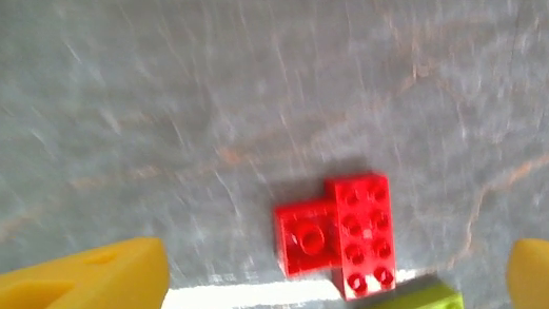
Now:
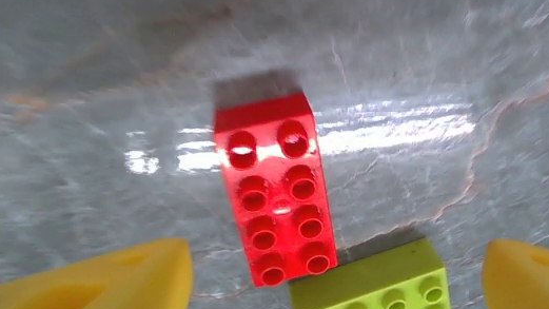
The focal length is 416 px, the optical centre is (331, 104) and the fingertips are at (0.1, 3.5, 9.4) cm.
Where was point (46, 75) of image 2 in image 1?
[245, 143]
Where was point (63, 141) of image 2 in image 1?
[242, 184]
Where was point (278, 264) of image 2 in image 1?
[363, 279]
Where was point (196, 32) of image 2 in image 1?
[326, 126]
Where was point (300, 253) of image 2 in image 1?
[376, 273]
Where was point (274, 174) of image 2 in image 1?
[365, 213]
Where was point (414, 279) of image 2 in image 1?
[444, 303]
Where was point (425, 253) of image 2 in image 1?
[446, 290]
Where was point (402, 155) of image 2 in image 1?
[429, 218]
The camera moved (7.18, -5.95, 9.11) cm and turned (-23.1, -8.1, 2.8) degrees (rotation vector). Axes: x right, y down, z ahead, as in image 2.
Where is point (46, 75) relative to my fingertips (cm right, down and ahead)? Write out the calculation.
Same point in image 1: (245, 143)
Lens distortion: small
Corrected for the turn = (245, 143) rotated by (23.1, 8.1, -2.8) degrees = (301, -26)
Disparity in x = 301 - 46 = 255 px
Pixels from centre = 301 - 331 = -30 px
Depth = (focal length * move right - pixels from centre * move ahead) / disparity = (416 * 7.18 - (-30) * 9.11) / 255 = (2986.88 - (-273.3)) / 255 = 3260.18 / 255 = 12.8 cm
Right of the camera = (x - centre x) * depth / focal length = (46 - 331) * 12.8 / 416 = -8.8 cm
Down from the camera = (y - centre y) * depth / focal length = (75 - 104) * 12.8 / 416 = -0.9 cm
From the fingertips = (right, down, depth) - fingertips = (-8.8, -0.9, 12.8) - (0.1, 3.5, 9.4) = (-8.9, -4.4, 3.4) cm
Is that point where the fingertips would close? no
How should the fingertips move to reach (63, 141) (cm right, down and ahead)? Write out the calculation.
Same point in image 1: (242, 184)
Lens distortion: small
Corrected for the turn = (242, 184) rotated by (23.1, 8.1, -2.8) degrees = (302, 17)
Disparity in x = 302 - 63 = 239 px
Pixels from centre = 302 - 331 = -29 px
Depth = (focal length * move right - pixels from centre * move ahead) / disparity = (416 * 7.18 - (-29) * 9.11) / 239 = (2986.88 - (-264.19)) / 239 = 3251.07 / 239 = 13.6 cm
Right of the camera = (x - centre x) * depth / focal length = (63 - 331) * 13.6 / 416 = -8.8 cm
Down from the camera = (y - centre y) * depth / focal length = (141 - 104) * 13.6 / 416 = 1.2 cm
From the fingertips = (right, down, depth) - fingertips = (-8.8, 1.2, 13.6) - (0.1, 3.5, 9.4) = (-8.9, -2.3, 4.2) cm
Is that point where the fingertips would close? no
